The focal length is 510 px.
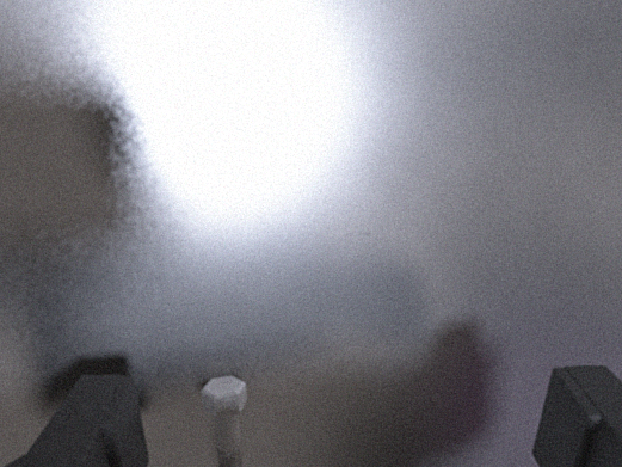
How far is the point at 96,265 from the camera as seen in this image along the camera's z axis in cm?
11.1

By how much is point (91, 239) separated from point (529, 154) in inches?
4.34

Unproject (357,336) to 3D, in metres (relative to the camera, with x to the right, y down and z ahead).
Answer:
(0.012, 0.027, 0.134)

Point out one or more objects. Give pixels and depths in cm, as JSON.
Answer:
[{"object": "bolt", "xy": [226, 410], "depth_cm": 11.7}]

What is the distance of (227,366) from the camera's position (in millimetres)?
125

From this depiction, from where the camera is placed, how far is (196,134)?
0.112m

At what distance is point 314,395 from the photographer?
0.134m

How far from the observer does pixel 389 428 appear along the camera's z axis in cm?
14.2

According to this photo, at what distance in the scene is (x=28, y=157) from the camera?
104mm

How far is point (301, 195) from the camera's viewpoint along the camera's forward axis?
4.80 inches

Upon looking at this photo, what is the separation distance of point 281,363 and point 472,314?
0.179 ft

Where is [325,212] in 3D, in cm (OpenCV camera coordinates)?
(0.3, -0.5, 12.4)

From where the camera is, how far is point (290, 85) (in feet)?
0.381

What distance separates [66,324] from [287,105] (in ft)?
0.228

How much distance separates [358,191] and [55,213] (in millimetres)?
69
